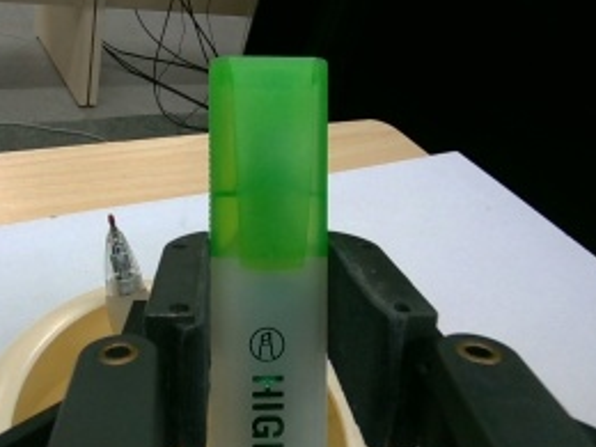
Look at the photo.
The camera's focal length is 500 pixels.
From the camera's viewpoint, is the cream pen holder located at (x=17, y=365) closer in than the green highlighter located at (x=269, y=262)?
no
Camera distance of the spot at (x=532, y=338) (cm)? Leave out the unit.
34.2
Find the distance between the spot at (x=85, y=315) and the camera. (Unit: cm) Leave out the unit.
12.5
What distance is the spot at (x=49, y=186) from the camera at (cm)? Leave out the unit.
32.6
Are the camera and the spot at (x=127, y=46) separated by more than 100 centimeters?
yes
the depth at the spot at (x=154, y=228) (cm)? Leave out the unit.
30.2
